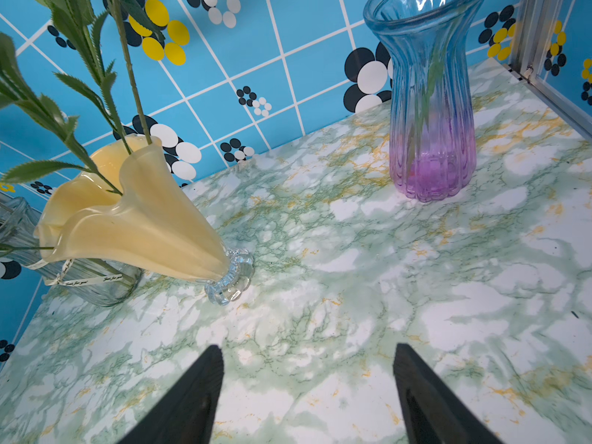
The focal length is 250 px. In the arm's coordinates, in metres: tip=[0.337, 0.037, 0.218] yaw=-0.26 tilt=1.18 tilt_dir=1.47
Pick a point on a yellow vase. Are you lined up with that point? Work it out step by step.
Yellow vase: pixel (145, 228)
Spot straight below the gripper: (381, 405)
Offset right in the image ≈ -0.180 m
Offset up in the image ≈ 0.126 m
Image right, in the arm's axes = (cos(yaw), sin(yaw)) = (cos(-0.26), sin(-0.26)) = (0.966, -0.257)
Image up, in the arm's axes = (-sin(yaw), cos(yaw)) = (0.257, 0.966)
Move = offset right × image right + offset up × image up = -0.180 × (0.966, -0.257) + 0.126 × (0.257, 0.966) = (-0.141, 0.168) m
Target = tip + move = (0.337, 0.037) + (-0.141, 0.168) = (0.196, 0.205) m
Length of the move = √((-0.141)² + 0.168²) = 0.219 m
Lined up (within 0.02 m)? 0.219 ≥ 0.02, so no
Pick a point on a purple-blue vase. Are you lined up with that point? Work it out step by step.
Purple-blue vase: pixel (419, 28)
Spot straight below the gripper: (381, 405)
Offset right in the image ≈ 0.102 m
Offset up in the image ≈ 0.220 m
Image right, in the arm's axes = (cos(yaw), sin(yaw)) = (cos(-0.26), sin(-0.26)) = (0.966, -0.257)
Image up, in the arm's axes = (-sin(yaw), cos(yaw)) = (0.257, 0.966)
Move = offset right × image right + offset up × image up = 0.102 × (0.966, -0.257) + 0.220 × (0.257, 0.966) = (0.155, 0.186) m
Target = tip + move = (0.337, 0.037) + (0.155, 0.186) = (0.492, 0.223) m
Length of the move = √(0.155² + 0.186²) = 0.242 m
Lined up (within 0.02 m)? 0.242 ≥ 0.02, so no
